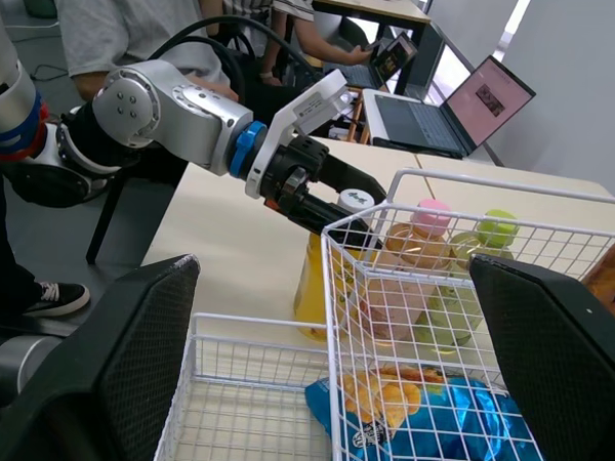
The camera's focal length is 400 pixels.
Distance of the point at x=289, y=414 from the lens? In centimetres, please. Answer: 33.8 centimetres
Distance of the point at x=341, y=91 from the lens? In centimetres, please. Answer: 30.2 centimetres
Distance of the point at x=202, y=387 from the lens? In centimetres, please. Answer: 34.4 centimetres
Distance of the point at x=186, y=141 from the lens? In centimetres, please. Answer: 33.2 centimetres
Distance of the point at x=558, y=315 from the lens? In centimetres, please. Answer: 7.0 centimetres
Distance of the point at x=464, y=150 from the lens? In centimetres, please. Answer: 114.3 centimetres
